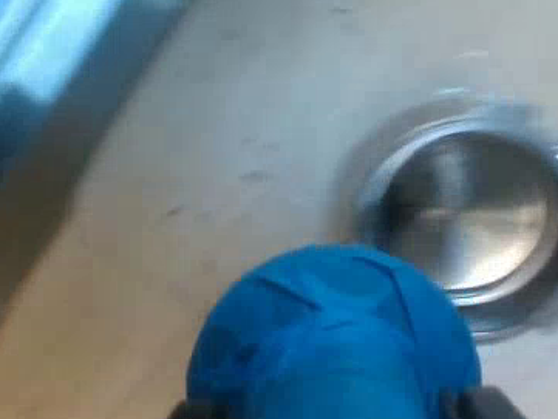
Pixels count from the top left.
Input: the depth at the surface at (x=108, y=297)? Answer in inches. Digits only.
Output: 10.4
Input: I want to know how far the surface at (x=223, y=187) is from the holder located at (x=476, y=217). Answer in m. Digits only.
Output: 0.072
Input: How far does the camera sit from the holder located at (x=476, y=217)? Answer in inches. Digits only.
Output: 10.2
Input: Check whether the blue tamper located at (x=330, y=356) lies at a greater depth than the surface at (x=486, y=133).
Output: no
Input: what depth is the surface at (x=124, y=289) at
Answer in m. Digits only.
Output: 0.266
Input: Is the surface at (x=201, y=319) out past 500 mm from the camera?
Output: no
